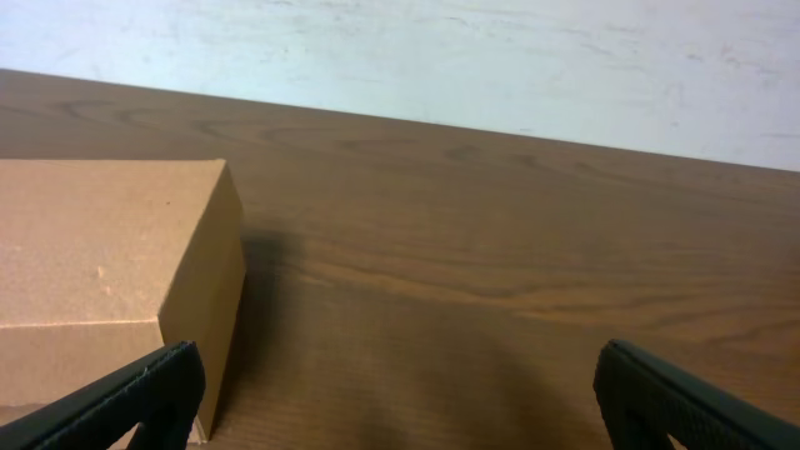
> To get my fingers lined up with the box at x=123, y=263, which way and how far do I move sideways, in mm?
Left: 120 millimeters.
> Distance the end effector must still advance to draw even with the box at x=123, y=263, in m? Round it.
0.08 meters.
